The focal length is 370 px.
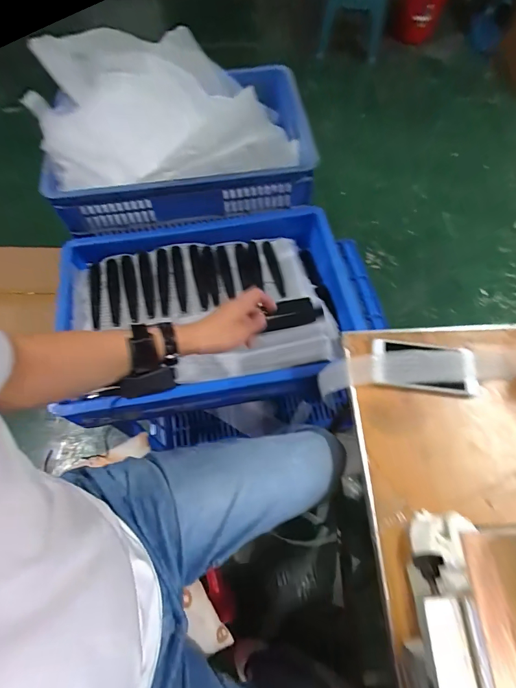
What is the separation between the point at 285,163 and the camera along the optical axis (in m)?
0.804

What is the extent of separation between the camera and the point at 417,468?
526mm

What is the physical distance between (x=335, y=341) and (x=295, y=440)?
9.48 inches

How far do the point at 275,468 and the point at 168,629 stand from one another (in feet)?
0.785

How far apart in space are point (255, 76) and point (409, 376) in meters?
0.818

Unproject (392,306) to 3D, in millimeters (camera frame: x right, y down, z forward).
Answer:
(541, -152, 1473)

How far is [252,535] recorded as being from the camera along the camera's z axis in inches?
21.62

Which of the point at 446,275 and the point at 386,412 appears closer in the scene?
the point at 386,412

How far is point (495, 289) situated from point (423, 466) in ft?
4.030

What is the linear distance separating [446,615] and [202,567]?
1.228ft

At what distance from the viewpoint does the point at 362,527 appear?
3.486 ft

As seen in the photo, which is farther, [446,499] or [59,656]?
[446,499]

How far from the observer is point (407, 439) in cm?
53.9

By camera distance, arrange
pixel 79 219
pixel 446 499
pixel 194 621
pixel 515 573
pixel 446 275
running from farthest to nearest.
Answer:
pixel 446 275
pixel 79 219
pixel 194 621
pixel 446 499
pixel 515 573

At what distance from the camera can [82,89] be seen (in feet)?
2.630

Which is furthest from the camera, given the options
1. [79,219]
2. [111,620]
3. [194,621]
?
[79,219]

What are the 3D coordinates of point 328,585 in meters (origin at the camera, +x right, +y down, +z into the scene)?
(0.196, 0.673, 1.021)

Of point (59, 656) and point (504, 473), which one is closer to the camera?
point (59, 656)

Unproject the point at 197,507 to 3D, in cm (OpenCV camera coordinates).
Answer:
(-8.5, 22.9, 51.4)

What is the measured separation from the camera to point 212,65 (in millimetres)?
885

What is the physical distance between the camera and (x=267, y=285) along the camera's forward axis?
79.7 cm

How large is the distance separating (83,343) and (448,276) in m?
1.455

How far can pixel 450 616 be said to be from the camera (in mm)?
263
